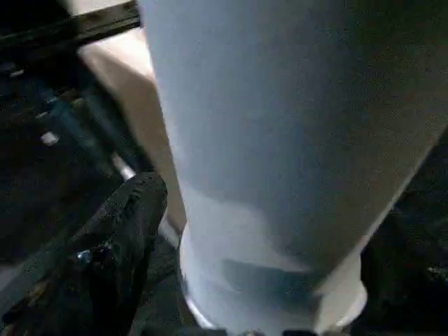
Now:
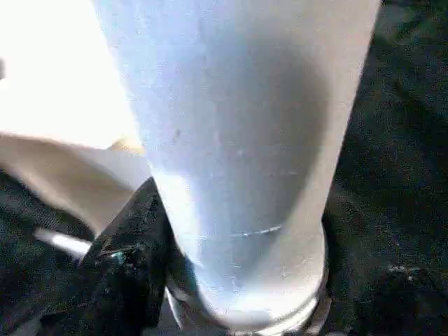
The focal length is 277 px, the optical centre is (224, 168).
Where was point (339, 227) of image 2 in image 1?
on the gripper
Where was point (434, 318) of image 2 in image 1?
out of view
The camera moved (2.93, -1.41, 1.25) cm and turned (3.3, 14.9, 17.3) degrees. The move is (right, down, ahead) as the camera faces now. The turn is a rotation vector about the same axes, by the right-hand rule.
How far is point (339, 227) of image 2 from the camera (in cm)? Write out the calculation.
Same point in image 1: it moves with the camera, so can't triangulate
Depth by eye ≈ 7.8 cm
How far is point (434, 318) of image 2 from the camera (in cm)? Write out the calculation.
Same point in image 1: out of view, so can't triangulate
Depth by eye ≈ 5.6 cm
